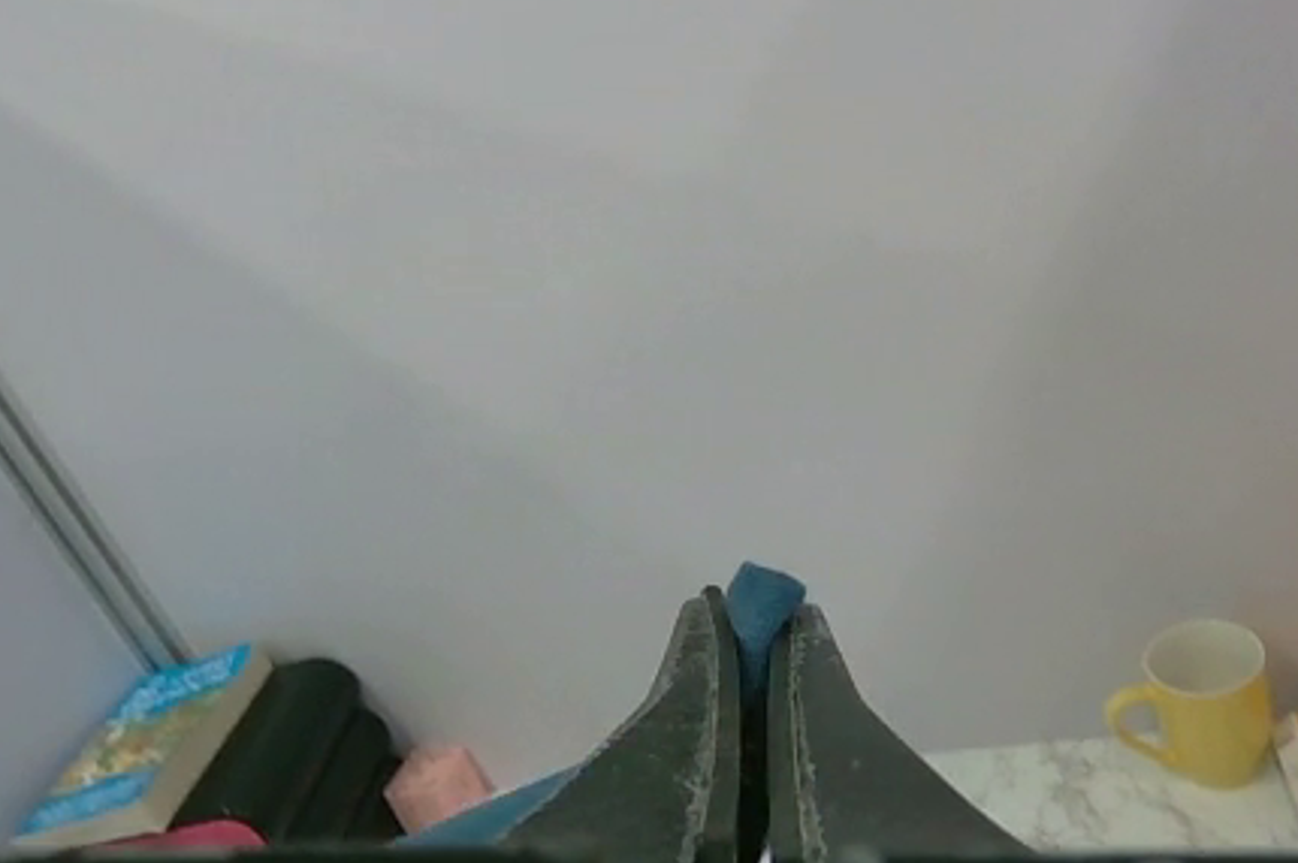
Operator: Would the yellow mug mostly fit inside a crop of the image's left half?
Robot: no
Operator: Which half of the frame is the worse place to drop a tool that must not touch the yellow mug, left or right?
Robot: right
